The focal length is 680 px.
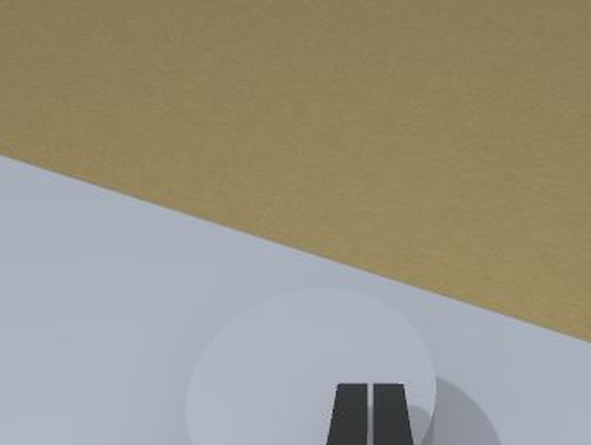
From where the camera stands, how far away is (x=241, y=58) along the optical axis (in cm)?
159.8

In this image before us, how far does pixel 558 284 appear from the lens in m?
1.035

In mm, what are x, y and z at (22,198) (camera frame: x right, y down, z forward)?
(-93, -8, 250)

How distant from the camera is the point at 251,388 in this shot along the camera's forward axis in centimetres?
15.3

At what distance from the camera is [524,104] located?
1.369m

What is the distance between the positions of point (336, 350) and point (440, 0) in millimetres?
1703

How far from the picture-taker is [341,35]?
5.351 ft

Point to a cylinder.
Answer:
(288, 404)

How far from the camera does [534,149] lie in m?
1.267

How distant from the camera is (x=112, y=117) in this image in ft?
4.847

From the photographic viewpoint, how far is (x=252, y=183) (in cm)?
128.3

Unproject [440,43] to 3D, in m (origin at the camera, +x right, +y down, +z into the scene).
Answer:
(0.339, -0.419, 1.565)
